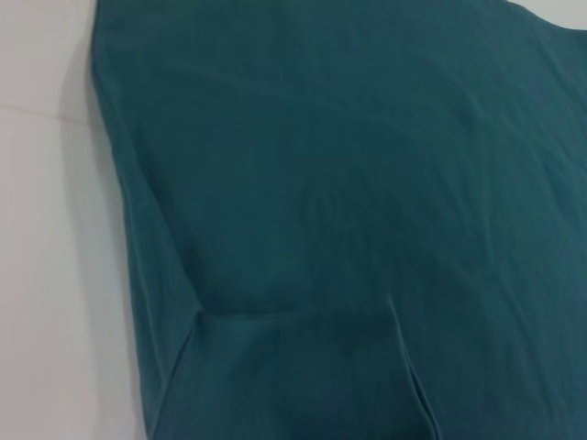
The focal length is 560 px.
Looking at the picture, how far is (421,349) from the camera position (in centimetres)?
30.2

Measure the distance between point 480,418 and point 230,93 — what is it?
23.3 cm

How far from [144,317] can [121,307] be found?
1.1 cm

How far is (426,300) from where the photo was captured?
0.32 metres

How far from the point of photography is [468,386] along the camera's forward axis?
0.992ft

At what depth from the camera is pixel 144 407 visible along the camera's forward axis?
0.753 feet

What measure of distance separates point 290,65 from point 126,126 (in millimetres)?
136

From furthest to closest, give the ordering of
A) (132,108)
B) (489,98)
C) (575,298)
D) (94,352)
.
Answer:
(489,98), (575,298), (132,108), (94,352)

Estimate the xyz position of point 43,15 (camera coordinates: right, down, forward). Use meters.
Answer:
(-0.138, -0.119, 0.320)

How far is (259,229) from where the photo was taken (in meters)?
0.30

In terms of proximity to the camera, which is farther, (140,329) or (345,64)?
(345,64)

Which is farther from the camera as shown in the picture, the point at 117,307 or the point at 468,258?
the point at 468,258

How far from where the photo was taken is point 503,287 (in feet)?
1.17

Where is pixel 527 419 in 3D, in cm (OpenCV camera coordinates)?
(13.1, 10.7, 30.8)

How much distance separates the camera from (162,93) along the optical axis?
1.060 ft

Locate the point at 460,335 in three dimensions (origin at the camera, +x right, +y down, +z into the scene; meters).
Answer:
(0.099, 0.064, 0.319)

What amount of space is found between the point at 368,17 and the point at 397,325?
0.27 m

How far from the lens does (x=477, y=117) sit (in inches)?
17.67

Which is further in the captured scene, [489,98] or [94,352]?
[489,98]

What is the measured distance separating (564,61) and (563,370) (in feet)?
1.17

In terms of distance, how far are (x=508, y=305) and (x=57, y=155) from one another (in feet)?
0.90

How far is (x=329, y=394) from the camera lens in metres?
0.27

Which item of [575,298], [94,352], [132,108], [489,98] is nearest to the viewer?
[94,352]
